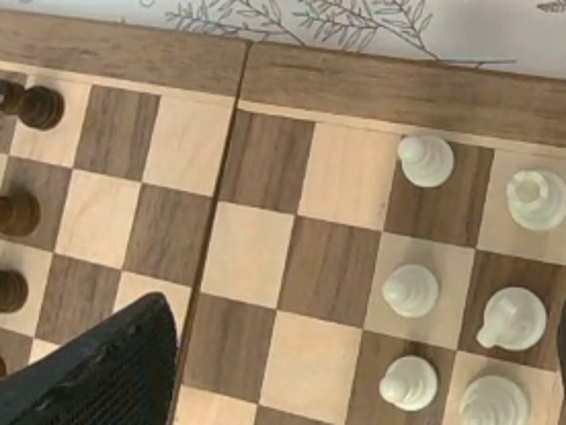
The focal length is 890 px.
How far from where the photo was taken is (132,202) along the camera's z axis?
0.311 metres

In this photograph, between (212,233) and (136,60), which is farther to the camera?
(136,60)

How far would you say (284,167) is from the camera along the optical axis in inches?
11.37

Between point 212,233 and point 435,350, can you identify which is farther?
point 212,233

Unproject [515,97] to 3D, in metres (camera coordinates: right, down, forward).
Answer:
(0.070, -0.034, 0.260)

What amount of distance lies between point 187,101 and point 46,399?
21.7 cm

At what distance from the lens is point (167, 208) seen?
305mm

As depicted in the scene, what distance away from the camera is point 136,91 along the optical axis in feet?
1.035

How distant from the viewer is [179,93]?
308mm

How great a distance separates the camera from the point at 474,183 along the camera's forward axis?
0.263m

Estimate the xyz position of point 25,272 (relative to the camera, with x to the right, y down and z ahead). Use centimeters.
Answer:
(-9.1, 2.1, 32.8)

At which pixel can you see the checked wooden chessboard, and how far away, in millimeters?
(312, 368), 278 millimeters

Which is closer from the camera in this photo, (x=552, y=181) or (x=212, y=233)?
(x=552, y=181)

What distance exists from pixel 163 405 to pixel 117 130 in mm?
188

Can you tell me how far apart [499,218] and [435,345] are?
42mm

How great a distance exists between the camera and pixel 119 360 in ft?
0.388

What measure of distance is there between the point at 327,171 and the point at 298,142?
0.014 m

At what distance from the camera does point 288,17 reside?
0.323m
